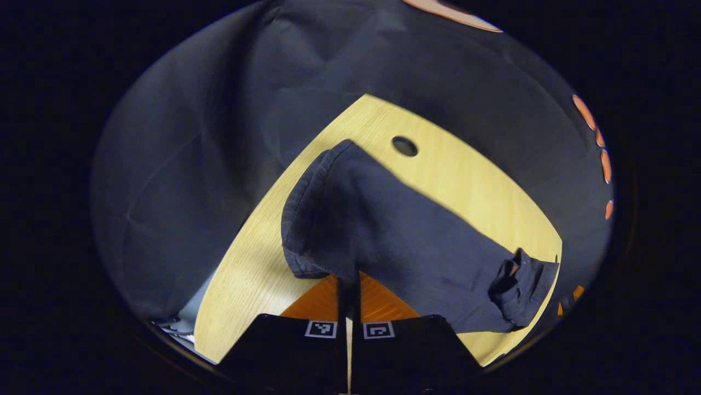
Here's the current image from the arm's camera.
Pixel <306, 112> appears at a camera distance of 50.1 cm.
The estimated depth of pixel <428, 194> from the camera is 27.7 cm.
The photo places pixel <270, 156> at a depth of 65.9 cm.
In this photo, of pixel <421, 266> and pixel <267, 137>, the one closer to the camera is pixel <421, 266>.
